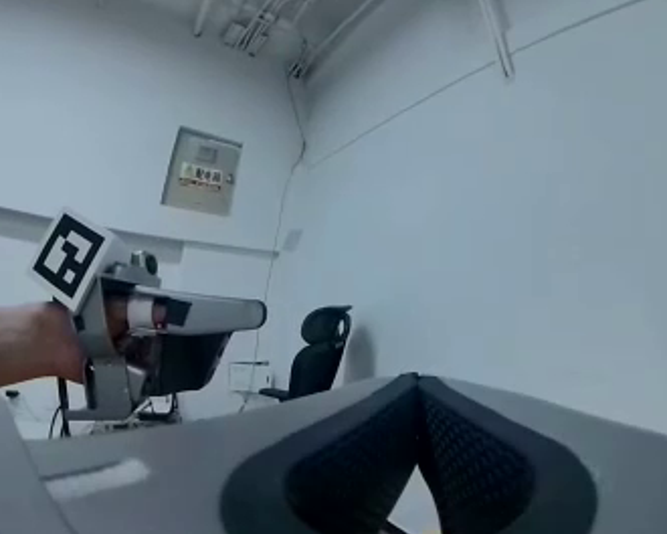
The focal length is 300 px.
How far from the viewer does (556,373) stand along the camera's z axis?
688mm

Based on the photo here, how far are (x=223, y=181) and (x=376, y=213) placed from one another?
46.65 inches

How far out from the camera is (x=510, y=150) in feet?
2.783

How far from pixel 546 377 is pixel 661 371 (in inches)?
12.46

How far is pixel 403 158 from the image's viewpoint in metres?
1.319

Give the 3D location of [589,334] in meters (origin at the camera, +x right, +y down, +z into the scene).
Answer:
(0.651, 0.201, 0.616)

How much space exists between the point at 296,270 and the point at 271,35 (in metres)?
1.715

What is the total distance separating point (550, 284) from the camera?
723 mm

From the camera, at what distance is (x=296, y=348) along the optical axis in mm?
1999

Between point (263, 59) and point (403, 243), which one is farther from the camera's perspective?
point (263, 59)

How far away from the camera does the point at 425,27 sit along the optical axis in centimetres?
124.8

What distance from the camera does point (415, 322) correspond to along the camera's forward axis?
1.183m

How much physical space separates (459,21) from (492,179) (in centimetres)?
84.6

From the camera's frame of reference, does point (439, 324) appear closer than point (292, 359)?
Yes

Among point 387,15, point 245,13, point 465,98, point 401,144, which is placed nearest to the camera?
point 465,98

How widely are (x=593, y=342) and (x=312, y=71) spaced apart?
2564 millimetres

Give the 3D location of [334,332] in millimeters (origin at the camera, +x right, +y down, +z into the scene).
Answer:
(0, 281, 1331)

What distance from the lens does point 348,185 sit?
1692 millimetres

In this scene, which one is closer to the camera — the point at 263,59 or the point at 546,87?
the point at 546,87

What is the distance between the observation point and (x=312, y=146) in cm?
216.8

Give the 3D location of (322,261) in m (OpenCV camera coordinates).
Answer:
(-0.067, -0.029, 1.857)

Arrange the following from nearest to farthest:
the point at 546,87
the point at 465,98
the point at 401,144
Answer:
1. the point at 546,87
2. the point at 465,98
3. the point at 401,144

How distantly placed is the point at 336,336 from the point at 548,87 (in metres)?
1.262
